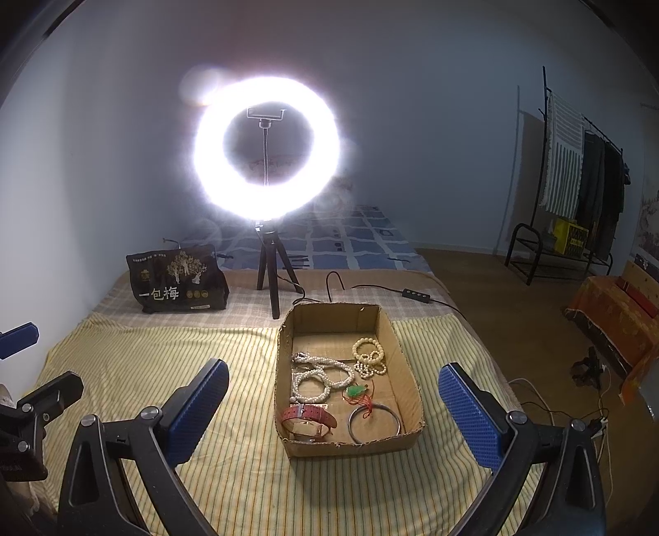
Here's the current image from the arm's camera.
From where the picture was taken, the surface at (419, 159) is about 156 centimetres away.
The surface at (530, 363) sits 82 centimetres from the camera.
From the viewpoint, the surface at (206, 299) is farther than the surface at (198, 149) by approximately 14 centimetres.
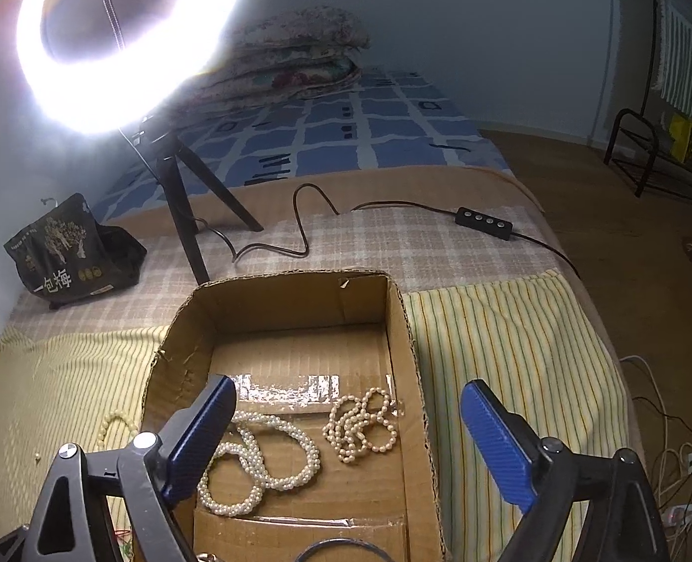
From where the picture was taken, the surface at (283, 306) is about 24 centimetres away.
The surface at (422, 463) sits 14 centimetres from the camera.
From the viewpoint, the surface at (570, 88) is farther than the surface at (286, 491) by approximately 92 centimetres.
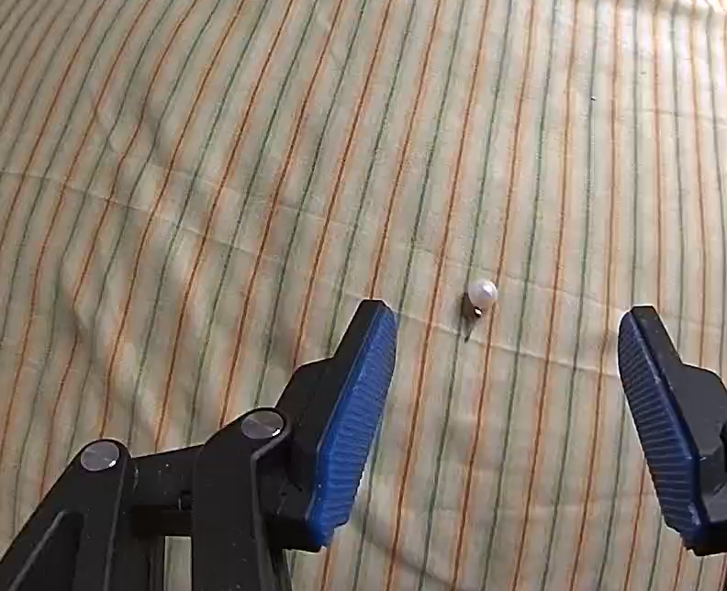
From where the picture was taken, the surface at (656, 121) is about 19 centimetres away.
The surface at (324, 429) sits 8 centimetres from the camera.
